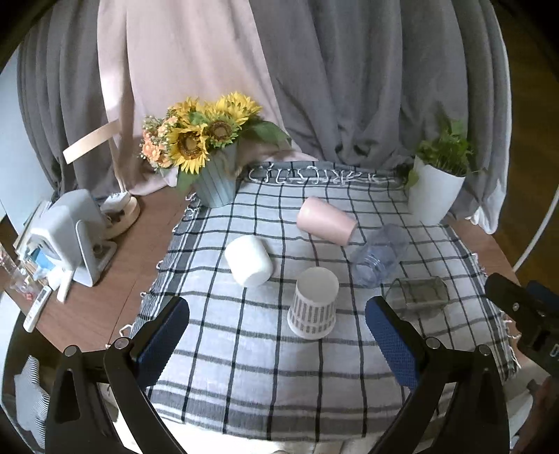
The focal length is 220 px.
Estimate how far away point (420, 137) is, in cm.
46.5
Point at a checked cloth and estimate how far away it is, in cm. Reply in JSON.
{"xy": [237, 374], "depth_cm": 24.3}
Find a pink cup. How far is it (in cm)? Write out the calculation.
Location: (321, 219)
Opposite edges: (300, 209), (351, 235)
Span in pixels = sqrt((351 - 300)^2 + (235 - 209)^2) = 57 px
True span: about 10.6 cm
Distance = focal length * true span / span in pixels = 220 * 10.6 / 57 = 40.9 cm
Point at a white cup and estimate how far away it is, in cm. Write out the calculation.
Location: (247, 257)
Opposite edges: (237, 237), (259, 285)
Span in pixels = sqrt((259 - 237)^2 + (285 - 237)^2) = 53 px
True span: about 8.3 cm
Distance = focal length * true span / span in pixels = 220 * 8.3 / 53 = 34.5 cm
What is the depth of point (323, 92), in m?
0.412
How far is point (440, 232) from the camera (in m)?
0.420
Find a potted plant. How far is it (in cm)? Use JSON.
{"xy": [441, 164], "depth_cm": 37.7}
